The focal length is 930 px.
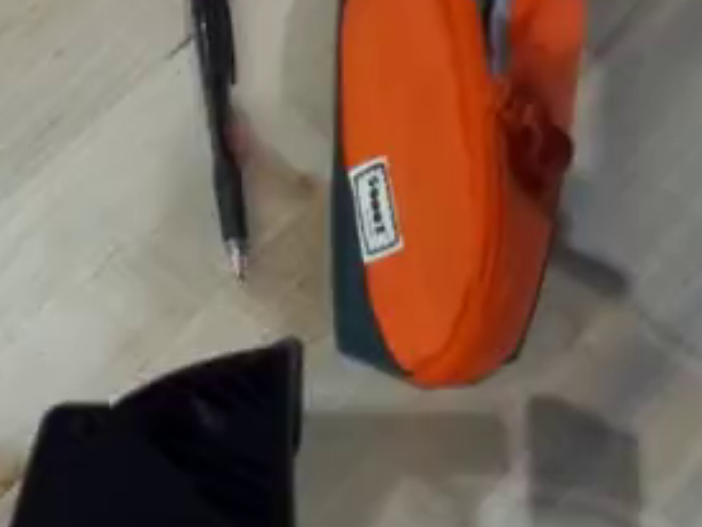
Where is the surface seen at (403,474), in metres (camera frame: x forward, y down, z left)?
(0.372, 0.085, -0.021)

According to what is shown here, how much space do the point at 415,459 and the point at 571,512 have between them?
66 millimetres

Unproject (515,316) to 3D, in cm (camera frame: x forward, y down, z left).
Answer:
(34.4, 2.0, -6.0)

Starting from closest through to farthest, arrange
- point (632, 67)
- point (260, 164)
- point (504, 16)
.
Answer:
point (504, 16) → point (260, 164) → point (632, 67)

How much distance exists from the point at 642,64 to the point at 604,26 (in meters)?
0.03

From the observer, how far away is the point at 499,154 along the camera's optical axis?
0.31 metres

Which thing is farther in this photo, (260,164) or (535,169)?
(260,164)

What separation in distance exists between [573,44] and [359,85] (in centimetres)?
8.2

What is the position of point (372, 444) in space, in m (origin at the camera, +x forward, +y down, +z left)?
(0.374, 0.073, -0.009)

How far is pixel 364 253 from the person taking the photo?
361 millimetres

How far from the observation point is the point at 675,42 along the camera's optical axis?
43.9cm

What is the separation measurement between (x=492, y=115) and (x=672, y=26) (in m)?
0.17

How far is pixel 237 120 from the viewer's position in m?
0.40

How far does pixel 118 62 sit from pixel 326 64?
0.09 m

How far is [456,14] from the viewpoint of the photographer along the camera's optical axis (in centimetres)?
32.5

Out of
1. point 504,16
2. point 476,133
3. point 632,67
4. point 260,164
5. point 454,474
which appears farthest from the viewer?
point 632,67

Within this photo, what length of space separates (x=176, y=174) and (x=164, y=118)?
0.086ft

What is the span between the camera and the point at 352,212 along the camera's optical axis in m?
0.38

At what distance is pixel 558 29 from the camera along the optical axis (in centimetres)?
35.4

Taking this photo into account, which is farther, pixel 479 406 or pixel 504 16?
pixel 479 406

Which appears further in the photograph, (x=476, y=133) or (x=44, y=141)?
(x=44, y=141)

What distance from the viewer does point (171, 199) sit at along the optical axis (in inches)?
15.43

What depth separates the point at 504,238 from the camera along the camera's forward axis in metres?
0.32
